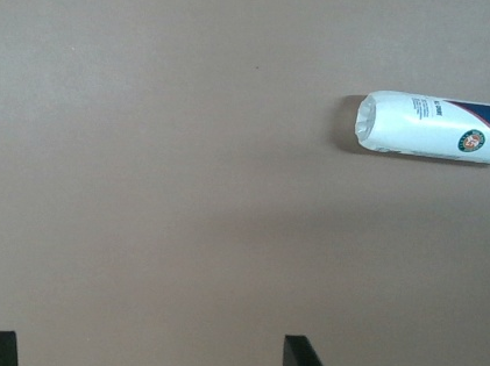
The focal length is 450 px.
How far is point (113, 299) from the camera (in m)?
0.648
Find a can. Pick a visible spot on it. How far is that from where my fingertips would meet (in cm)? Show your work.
Where the fingertips would meet: pixel (150, 358), depth ≈ 16.4 cm
Can: pixel (397, 122), depth ≈ 53.1 cm
Forward = object depth − fingertip depth = 53.1 − 16.4 = 36.7 cm
Right of the fingertips ≈ 26.8 cm
Down from the fingertips ≈ -14.0 cm
Distance = √(forward² + right² + down²) = √(36.7² + 26.8² + (-14.0)²) = 47.6 cm
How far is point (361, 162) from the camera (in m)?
0.612
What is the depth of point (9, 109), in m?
0.599
